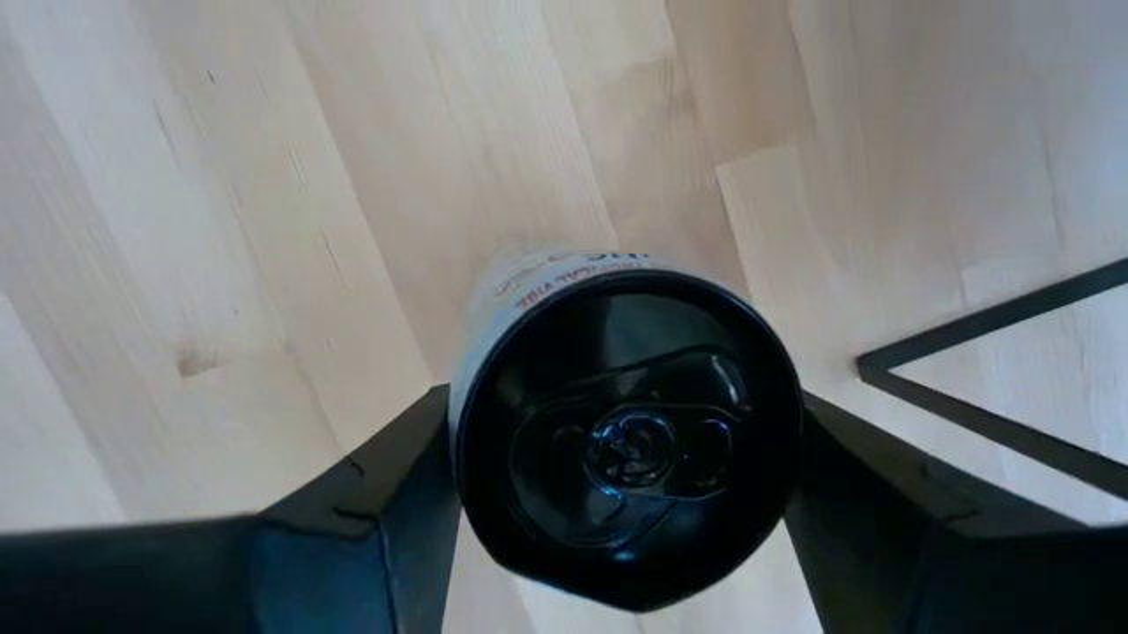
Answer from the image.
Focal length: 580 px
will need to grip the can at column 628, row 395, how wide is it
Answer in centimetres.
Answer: 5.6
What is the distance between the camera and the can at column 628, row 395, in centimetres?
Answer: 8.6
